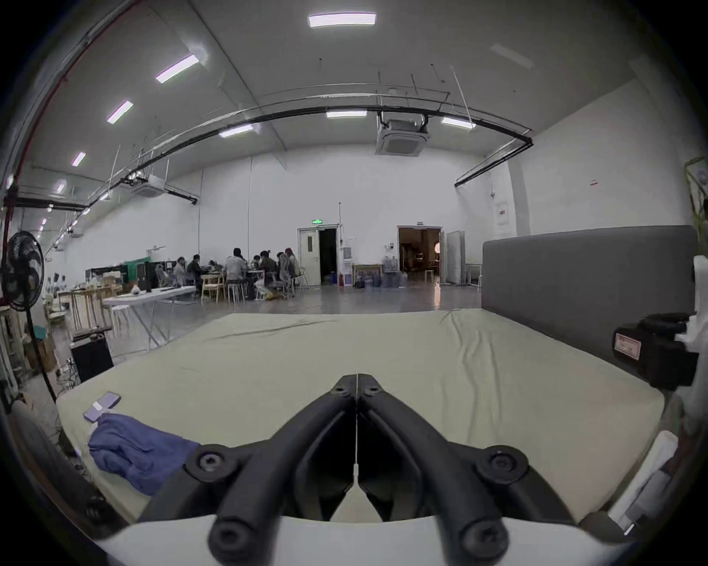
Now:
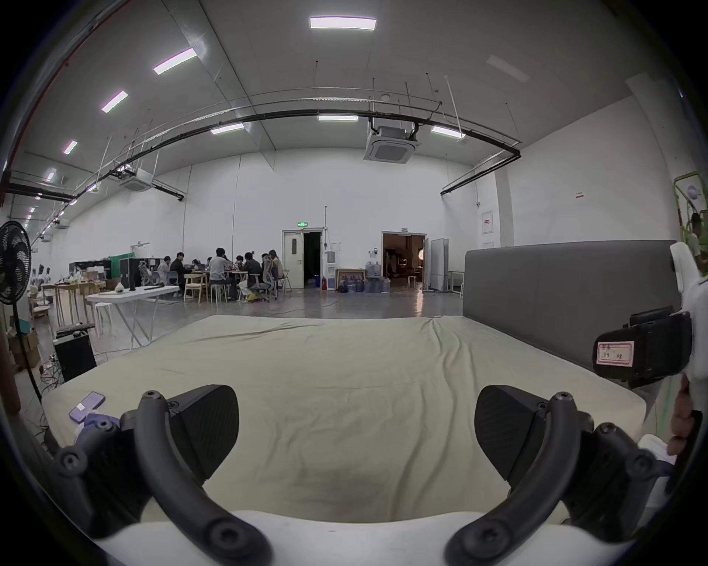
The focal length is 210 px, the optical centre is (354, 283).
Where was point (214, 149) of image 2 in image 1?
[225, 152]
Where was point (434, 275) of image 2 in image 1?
[451, 268]
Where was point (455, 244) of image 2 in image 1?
[472, 236]
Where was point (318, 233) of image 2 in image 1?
[333, 230]
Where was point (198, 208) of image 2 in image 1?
[213, 211]
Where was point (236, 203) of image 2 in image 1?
[249, 204]
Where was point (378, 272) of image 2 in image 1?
[395, 266]
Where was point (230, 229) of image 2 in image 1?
[245, 229]
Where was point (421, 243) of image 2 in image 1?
[437, 236]
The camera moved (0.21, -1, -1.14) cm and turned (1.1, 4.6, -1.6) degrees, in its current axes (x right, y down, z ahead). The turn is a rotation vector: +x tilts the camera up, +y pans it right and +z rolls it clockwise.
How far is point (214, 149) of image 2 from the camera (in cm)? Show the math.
Same point in image 1: (225, 152)
Lens distortion: too large to triangulate
Estimated depth ~ 562.9 cm
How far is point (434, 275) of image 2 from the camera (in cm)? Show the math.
Same point in image 1: (451, 268)
Lens distortion: small
With the camera's turn undone = (451, 268) rotated by (-1.1, -4.6, 1.6) degrees = (431, 275)
Parallax in x = 431 - 434 = -3 px, too small to triangulate
Estimated depth ~ 694.9 cm
